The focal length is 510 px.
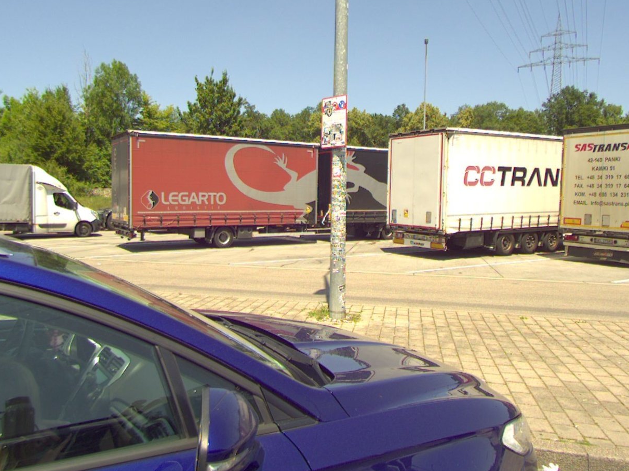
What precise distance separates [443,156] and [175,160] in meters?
8.98

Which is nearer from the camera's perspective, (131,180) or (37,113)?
(131,180)

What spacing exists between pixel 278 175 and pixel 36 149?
24.0 metres

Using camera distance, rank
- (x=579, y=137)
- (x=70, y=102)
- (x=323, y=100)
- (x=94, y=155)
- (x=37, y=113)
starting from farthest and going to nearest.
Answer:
1. (x=70, y=102)
2. (x=94, y=155)
3. (x=37, y=113)
4. (x=579, y=137)
5. (x=323, y=100)

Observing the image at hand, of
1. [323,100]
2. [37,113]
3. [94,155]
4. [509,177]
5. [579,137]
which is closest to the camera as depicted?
[323,100]

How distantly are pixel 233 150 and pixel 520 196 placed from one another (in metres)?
10.4

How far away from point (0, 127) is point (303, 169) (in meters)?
33.5

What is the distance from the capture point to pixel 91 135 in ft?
143

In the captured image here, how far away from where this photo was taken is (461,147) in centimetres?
1654

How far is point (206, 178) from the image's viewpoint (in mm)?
18407

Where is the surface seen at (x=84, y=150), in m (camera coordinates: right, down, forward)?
(-17.42, -6.22, 37.17)

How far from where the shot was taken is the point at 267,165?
19.8m

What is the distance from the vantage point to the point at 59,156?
35274mm

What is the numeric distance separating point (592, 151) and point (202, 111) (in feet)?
107

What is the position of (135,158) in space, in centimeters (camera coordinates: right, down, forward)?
(-608, -249, 1681)

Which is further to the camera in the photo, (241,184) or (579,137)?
(241,184)

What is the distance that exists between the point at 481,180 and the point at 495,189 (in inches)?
30.3

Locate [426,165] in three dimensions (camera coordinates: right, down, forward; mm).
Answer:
(3507, -2145, 16544)

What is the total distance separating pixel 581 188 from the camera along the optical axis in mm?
16470

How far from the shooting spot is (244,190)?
19325 mm

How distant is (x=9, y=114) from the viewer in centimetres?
3960

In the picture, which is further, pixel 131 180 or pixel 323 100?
pixel 131 180

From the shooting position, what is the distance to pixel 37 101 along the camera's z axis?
35959mm
